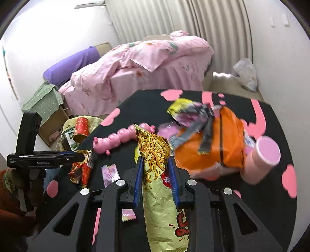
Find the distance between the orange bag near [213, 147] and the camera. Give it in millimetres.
Close to 151mm.

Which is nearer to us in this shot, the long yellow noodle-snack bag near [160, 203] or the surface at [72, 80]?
Should be the long yellow noodle-snack bag near [160, 203].

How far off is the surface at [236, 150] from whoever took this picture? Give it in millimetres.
Somewhere near 131mm.

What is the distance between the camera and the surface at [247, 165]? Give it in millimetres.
139mm from the camera.

